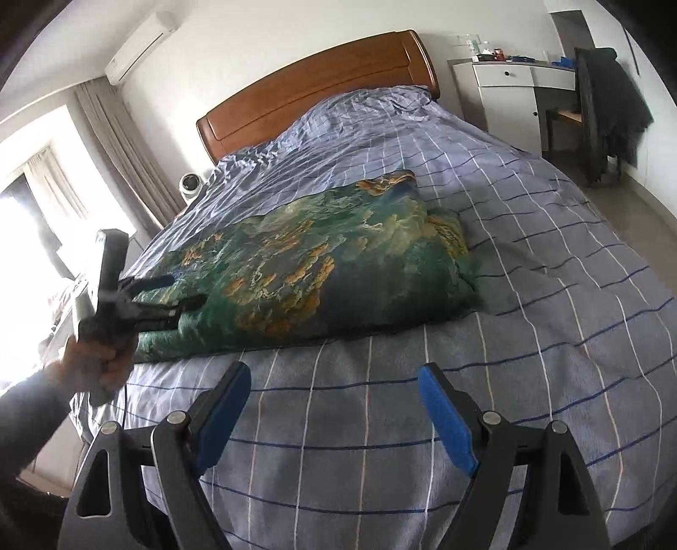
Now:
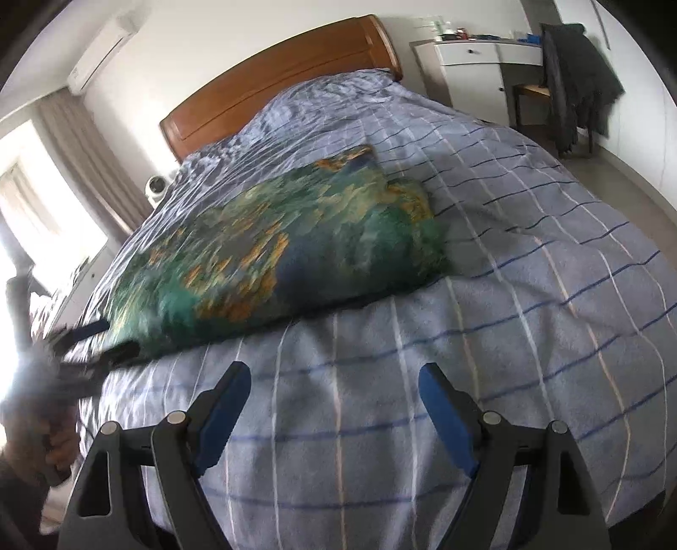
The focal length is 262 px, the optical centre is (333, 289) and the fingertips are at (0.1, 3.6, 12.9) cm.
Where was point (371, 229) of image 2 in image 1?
[412, 263]
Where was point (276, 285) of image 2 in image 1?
[319, 306]
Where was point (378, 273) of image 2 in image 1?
[415, 304]
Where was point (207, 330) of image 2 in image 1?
[243, 339]
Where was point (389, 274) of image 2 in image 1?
[425, 305]
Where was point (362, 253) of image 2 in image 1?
[402, 284]
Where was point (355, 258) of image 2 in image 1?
[395, 288]
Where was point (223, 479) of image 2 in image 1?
[246, 481]
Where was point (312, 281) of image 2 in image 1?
[353, 306]
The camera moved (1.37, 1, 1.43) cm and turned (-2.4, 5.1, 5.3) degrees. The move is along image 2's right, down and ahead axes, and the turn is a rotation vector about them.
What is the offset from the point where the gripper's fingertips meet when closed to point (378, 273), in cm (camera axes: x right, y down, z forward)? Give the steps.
In image 1: (415, 304)
Lens distortion: small
With the camera's turn undone = (415, 304) rotated by (2.4, -5.1, -5.3) degrees = (390, 286)
Shift in y = 286 - 273 = 13 px
Pixels from centre = 286 - 289 = -3 px
Depth = (focal length * move down - pixels from centre * move ahead) / shift = (262 * 1 - (-3) * 1.43) / 13 = (262 - (-4.29)) / 13 = 266.29 / 13 = 20.5 cm
Right of the camera = (x - centre x) * depth / focal length = (378 - 333) * 20.5 / 262 = 3.5 cm
Down from the camera = (y - centre y) * depth / focal length = (273 - 289) * 20.5 / 262 = -1.3 cm
From the fingertips = (right, down, depth) - fingertips = (3.5, -1.3, 20.5) - (0.1, 3.6, 12.9) = (3.4, -4.9, 7.6) cm
Is that point where the fingertips would close? no
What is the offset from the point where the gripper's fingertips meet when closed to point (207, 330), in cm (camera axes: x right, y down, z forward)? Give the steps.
In image 1: (243, 339)
Lens distortion: too large to triangulate
Depth: about 24.3 cm
Right of the camera: about -13.0 cm
Down from the camera: about 4.2 cm
From the fingertips = (right, down, depth) - fingertips = (-13.0, 4.2, 24.3) - (0.1, 3.6, 12.9) = (-13.1, 0.6, 11.4) cm
Is that point where the fingertips would close? no
